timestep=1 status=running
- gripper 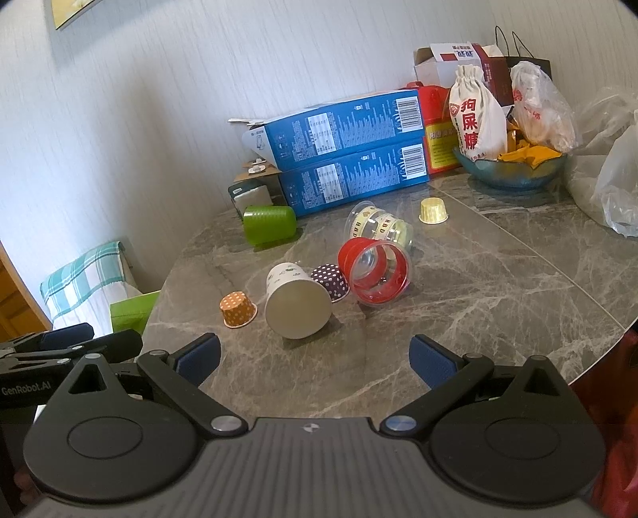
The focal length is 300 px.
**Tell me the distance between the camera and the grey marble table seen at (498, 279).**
It's roughly 0.301 metres from the lens.

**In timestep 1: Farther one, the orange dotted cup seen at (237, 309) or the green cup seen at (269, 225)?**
The green cup.

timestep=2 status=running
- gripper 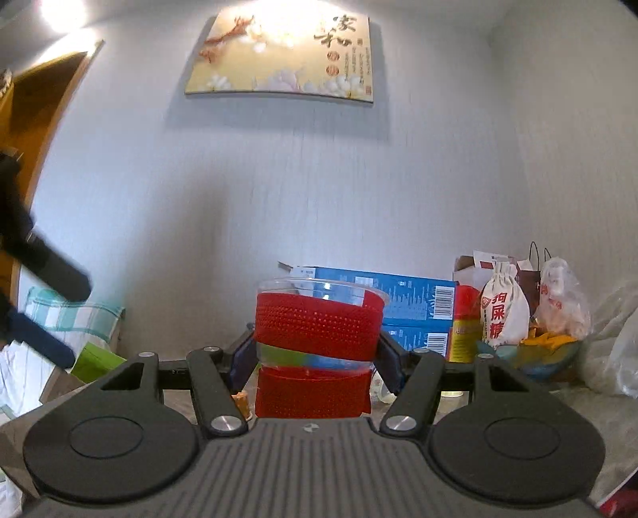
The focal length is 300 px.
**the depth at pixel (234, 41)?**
0.903 metres.

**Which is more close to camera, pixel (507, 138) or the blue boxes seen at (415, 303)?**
The nearer one is the blue boxes seen at (415, 303).

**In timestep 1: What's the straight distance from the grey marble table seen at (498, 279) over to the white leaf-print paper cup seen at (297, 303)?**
Close to 0.234 metres.

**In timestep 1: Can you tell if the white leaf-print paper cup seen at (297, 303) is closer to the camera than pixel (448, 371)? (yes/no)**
no

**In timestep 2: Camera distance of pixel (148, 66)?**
0.893 metres from the camera.

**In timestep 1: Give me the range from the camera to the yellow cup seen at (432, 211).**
Close to 0.435 metres.

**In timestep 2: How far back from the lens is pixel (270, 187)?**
0.866 metres.

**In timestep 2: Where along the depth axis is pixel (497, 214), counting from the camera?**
Maybe 0.921 metres.

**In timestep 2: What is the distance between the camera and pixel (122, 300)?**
That's 0.782 metres.

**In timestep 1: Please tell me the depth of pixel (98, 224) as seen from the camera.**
Maybe 0.758 metres.

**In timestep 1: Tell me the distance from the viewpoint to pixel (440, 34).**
Roughly 0.628 metres.

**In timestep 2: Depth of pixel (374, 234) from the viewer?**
I'd say 0.874 metres.

